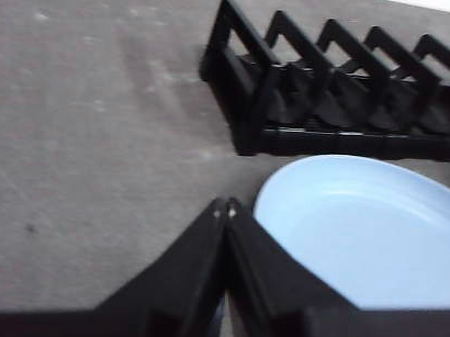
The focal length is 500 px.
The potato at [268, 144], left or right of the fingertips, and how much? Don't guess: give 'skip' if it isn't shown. skip
Give a pixel on the blue plate, and its distance along the optical axis in centimetres. Don't guess: give 'skip' if it isn't shown. [392, 234], 33.4 centimetres
